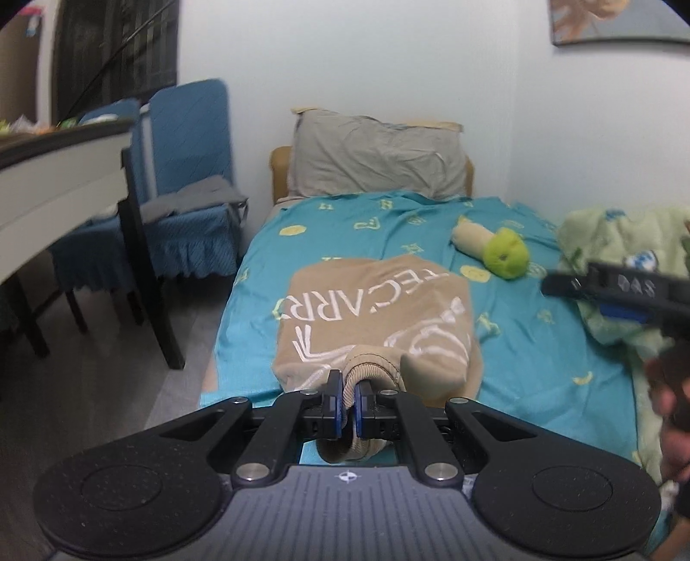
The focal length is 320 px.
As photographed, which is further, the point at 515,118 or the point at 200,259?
the point at 515,118

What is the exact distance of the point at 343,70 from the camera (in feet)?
3.571

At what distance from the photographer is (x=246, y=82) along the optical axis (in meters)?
1.077

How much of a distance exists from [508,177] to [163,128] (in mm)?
1622

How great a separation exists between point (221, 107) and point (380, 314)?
124.4 cm

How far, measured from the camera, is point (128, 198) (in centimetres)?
63.1

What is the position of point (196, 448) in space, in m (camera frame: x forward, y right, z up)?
(0.064, -0.036, -0.035)

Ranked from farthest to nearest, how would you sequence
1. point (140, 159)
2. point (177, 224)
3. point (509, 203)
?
point (509, 203), point (140, 159), point (177, 224)

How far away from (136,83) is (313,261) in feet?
4.617

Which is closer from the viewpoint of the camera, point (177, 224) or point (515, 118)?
point (177, 224)

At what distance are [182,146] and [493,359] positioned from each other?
1.380 metres

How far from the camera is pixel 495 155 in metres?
1.314

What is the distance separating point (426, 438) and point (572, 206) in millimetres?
1316

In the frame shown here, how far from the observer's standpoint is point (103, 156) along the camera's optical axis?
488 mm

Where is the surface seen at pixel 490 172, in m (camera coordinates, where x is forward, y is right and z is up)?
(1.354, 0.684, 0.613)

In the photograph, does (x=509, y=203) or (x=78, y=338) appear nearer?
(x=78, y=338)

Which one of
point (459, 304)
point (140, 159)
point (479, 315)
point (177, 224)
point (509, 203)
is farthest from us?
point (509, 203)

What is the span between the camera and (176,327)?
1.123 metres

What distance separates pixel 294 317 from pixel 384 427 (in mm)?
294

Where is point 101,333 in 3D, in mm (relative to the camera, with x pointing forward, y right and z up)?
(1047, -1032, -139)

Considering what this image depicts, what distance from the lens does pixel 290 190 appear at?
115.1 cm

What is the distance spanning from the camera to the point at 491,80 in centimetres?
112.3

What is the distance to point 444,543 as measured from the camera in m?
0.040
